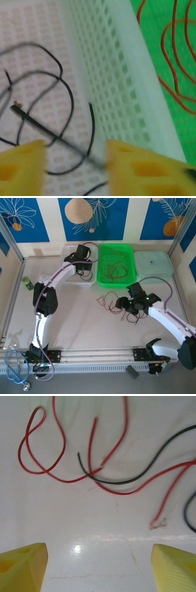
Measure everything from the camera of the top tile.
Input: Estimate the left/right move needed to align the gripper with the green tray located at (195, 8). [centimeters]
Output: right 16.0 centimeters
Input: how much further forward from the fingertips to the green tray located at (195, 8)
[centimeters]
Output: about 20.9 centimeters
